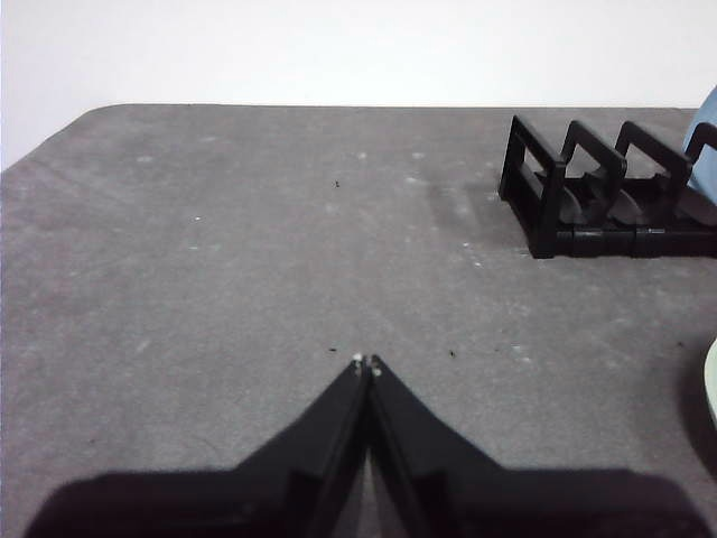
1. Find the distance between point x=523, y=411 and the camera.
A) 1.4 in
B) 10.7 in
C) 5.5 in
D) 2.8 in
B)
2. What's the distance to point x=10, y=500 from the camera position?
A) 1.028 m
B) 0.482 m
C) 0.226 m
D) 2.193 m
C)
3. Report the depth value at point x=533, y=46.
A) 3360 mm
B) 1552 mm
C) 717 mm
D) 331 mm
C)
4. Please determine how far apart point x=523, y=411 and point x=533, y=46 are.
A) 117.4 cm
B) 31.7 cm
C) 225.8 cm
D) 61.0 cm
D)
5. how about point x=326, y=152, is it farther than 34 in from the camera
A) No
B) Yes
A)
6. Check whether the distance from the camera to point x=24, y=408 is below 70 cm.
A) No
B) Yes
B)
